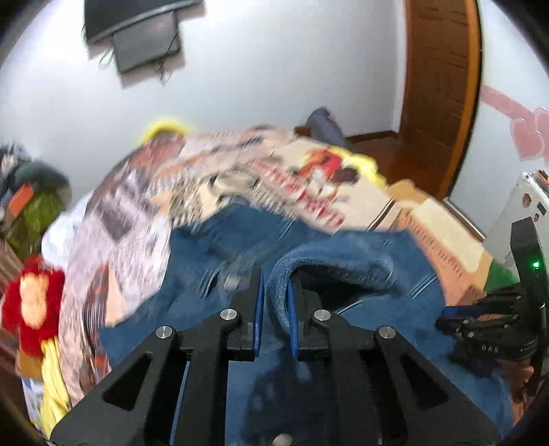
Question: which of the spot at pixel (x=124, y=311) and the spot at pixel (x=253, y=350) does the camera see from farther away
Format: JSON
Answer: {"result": "spot at pixel (x=124, y=311)"}

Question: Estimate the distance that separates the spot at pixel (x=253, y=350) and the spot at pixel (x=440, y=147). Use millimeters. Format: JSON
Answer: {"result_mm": 2072}

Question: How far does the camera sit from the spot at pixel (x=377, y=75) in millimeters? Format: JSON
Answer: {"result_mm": 1401}

